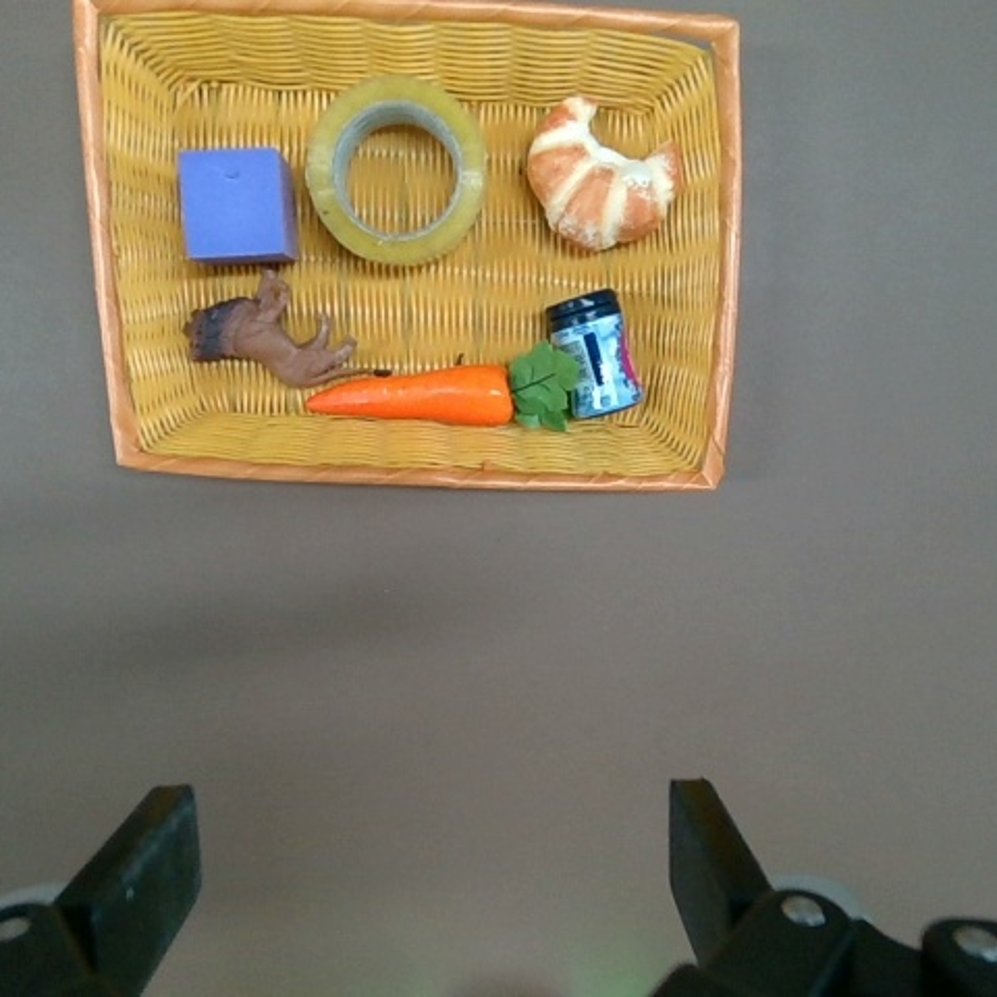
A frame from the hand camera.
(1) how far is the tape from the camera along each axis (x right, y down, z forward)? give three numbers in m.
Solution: (-0.063, -0.244, 0.489)
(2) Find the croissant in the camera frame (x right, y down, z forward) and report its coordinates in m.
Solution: (0.073, -0.191, 0.503)
